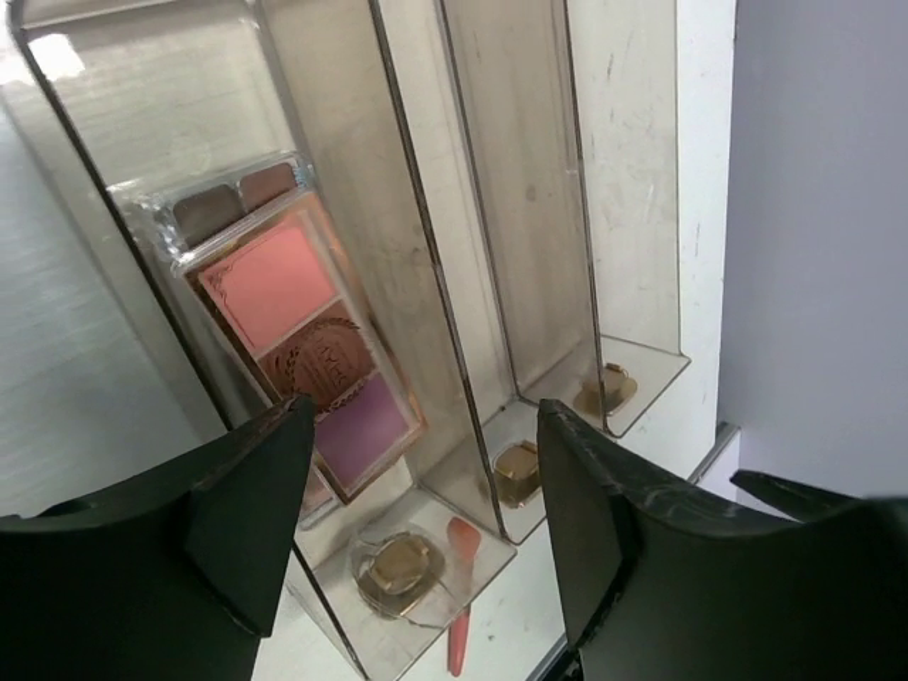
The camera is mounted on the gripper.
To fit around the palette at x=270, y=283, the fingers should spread forty-three millimetres.
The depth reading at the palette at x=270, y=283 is one hundred sixty millimetres.
